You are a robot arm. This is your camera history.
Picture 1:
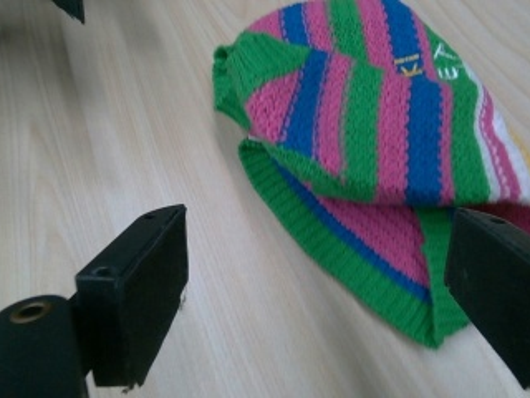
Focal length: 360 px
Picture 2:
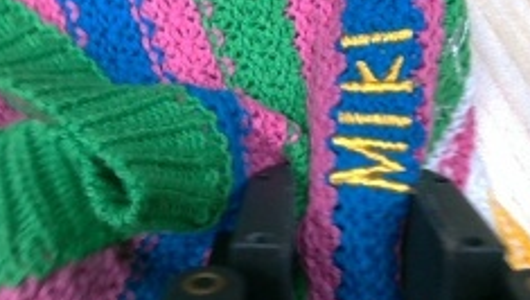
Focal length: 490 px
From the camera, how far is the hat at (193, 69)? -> Roughly 3.9in from the viewpoint.
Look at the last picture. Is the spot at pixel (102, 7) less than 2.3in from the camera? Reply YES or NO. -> NO.
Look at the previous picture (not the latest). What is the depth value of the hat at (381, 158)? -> Around 6.5in.
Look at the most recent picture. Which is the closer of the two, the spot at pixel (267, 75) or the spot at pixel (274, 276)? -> The spot at pixel (274, 276).
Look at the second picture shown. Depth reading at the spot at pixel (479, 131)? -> Roughly 4.3in.
